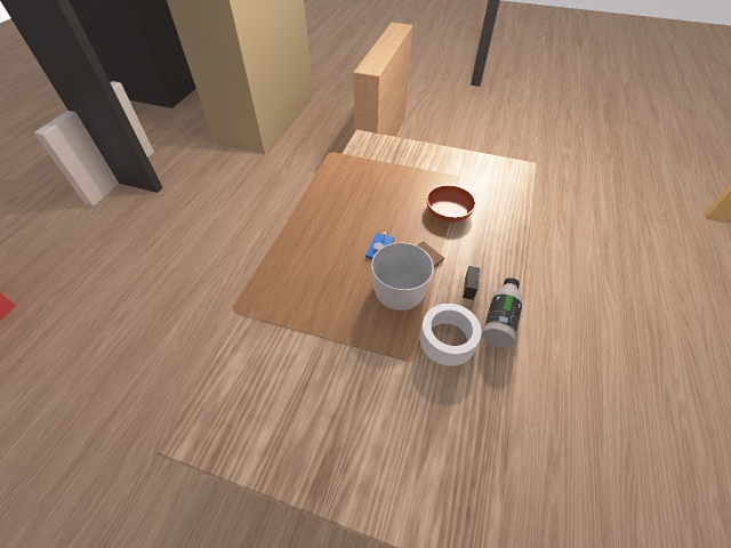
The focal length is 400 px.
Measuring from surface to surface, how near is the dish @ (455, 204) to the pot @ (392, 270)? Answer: 164 mm
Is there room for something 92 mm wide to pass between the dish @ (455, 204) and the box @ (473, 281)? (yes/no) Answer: yes
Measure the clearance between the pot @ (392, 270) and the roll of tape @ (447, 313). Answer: 36 mm
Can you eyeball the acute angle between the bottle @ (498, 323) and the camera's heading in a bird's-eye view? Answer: 23°
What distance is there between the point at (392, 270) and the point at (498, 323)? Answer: 252 mm
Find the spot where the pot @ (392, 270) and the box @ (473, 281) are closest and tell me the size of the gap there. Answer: 73 mm
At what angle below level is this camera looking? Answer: 51°
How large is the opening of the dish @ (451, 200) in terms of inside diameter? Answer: 114 mm
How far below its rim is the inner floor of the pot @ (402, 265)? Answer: 78 mm
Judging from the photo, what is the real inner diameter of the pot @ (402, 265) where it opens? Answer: 117 mm
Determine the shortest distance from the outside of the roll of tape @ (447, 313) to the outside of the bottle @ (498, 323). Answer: 8 mm
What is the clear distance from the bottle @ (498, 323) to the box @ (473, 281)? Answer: 32 mm
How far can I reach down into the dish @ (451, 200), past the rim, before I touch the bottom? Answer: 29 mm
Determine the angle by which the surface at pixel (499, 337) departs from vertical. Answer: 1°
